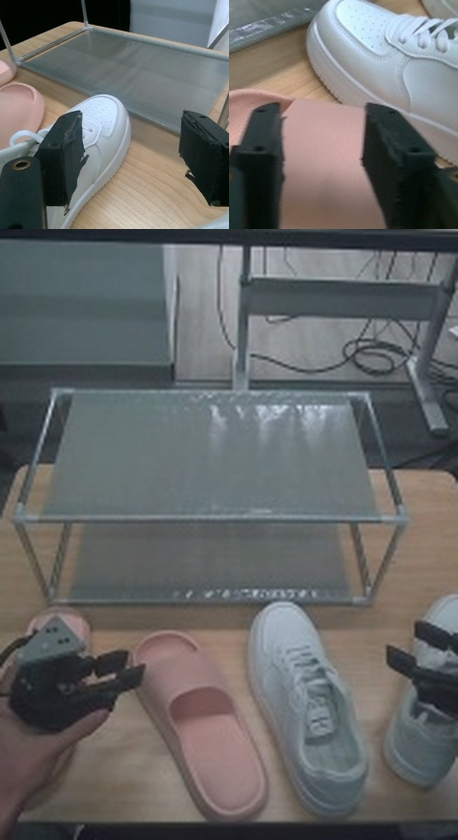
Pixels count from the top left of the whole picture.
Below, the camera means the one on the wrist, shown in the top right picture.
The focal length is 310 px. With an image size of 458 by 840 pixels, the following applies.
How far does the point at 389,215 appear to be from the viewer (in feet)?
0.29

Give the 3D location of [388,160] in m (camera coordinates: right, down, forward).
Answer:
(0.012, 0.013, 0.089)

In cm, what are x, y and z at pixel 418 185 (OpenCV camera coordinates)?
(1.9, 1.9, 8.4)

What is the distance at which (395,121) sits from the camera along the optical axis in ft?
0.34

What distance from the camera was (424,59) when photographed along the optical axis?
10.41 inches

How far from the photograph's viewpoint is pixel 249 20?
33.3 cm

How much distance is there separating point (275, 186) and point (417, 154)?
3.8 centimetres

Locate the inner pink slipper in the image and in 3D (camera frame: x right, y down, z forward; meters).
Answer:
[326,192], at (-0.010, 0.042, 0.166)

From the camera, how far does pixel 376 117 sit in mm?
104

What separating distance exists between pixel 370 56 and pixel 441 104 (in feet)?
0.23

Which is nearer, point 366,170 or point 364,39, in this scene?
point 366,170

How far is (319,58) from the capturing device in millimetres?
298

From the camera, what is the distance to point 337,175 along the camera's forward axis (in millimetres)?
165

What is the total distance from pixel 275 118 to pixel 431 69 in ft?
0.62

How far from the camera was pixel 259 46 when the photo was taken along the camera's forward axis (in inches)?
12.39

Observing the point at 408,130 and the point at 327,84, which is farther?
the point at 327,84

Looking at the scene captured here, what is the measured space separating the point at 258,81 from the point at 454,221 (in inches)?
9.69

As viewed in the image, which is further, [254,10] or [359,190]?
[254,10]
